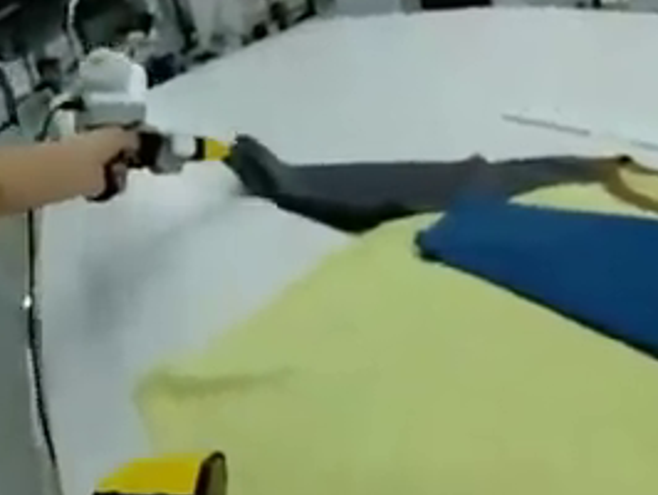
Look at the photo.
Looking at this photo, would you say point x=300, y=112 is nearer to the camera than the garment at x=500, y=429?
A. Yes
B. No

B.

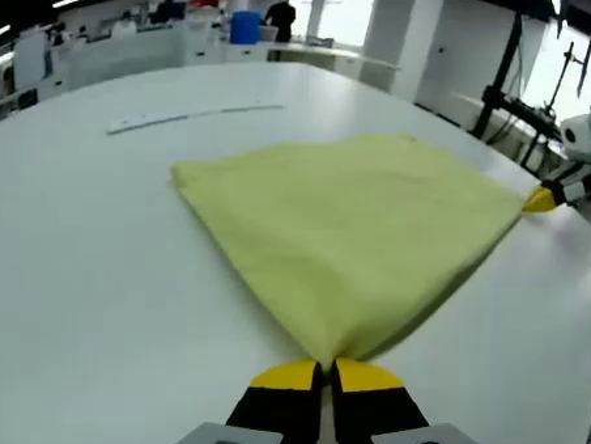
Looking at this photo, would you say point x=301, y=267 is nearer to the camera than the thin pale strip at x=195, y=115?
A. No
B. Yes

B.

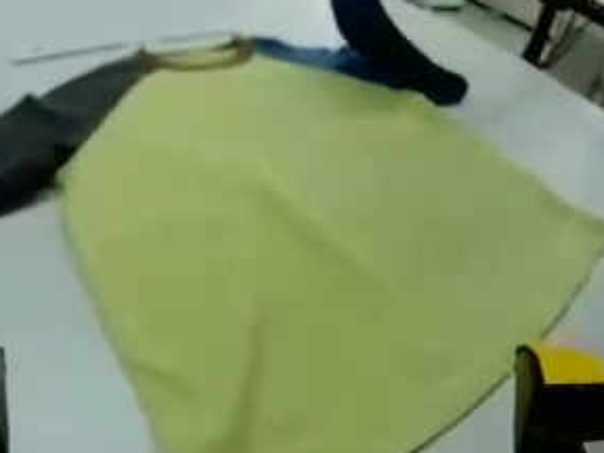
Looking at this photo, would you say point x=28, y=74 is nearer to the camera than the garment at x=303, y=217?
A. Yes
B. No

B.

